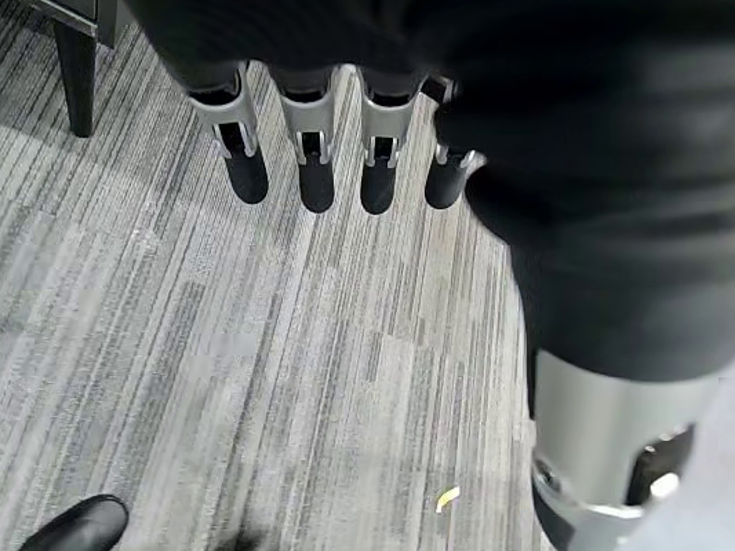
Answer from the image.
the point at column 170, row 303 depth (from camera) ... 58cm
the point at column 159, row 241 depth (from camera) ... 59cm
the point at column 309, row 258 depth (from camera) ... 71cm
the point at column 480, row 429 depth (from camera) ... 83cm
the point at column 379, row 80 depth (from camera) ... 12cm
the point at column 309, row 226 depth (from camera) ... 72cm
